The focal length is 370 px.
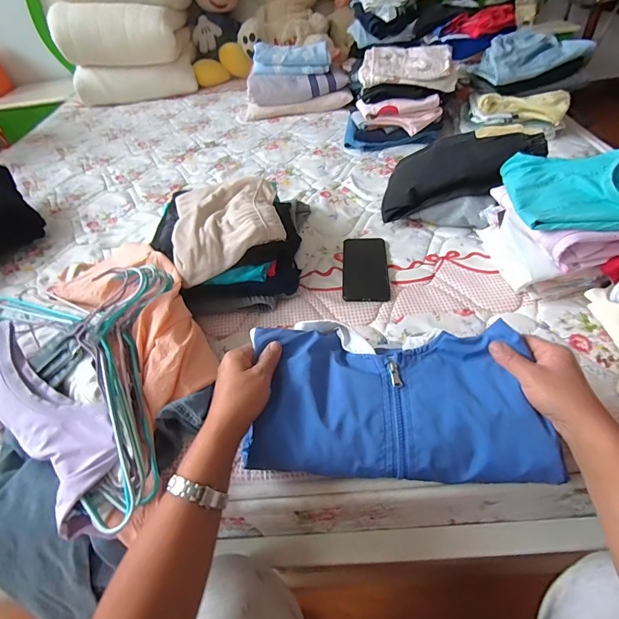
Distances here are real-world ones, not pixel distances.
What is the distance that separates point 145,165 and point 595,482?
1149mm

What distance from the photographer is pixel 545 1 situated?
6.761ft

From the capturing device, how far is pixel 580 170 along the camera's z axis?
22.56 inches

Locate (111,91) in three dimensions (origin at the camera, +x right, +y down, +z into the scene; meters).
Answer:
(-0.748, -0.824, 1.359)

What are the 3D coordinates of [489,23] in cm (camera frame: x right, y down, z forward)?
(46.7, -74.4, 96.9)

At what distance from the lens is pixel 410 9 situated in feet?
3.640

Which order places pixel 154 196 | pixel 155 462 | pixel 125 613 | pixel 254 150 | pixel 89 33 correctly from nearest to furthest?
pixel 125 613
pixel 155 462
pixel 154 196
pixel 254 150
pixel 89 33

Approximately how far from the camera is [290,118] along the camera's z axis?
3.966 feet

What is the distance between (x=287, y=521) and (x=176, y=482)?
0.165 meters

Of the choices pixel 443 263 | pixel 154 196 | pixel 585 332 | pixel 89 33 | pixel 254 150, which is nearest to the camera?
pixel 585 332

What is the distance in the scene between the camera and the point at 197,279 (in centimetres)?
55.4

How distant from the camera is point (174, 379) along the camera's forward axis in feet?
1.533

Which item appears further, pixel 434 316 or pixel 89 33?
pixel 89 33

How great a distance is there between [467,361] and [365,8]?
3.960ft

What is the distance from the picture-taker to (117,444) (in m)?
0.393

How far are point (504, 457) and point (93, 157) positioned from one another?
4.068 ft

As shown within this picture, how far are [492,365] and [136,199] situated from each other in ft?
2.818

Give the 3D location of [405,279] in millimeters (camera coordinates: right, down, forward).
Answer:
(164, -53, 646)

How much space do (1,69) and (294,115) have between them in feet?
4.788

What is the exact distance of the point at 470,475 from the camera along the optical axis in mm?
396

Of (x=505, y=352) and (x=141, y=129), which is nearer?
(x=505, y=352)

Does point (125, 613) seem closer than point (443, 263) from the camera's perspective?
Yes

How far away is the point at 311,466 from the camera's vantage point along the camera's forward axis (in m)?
0.400
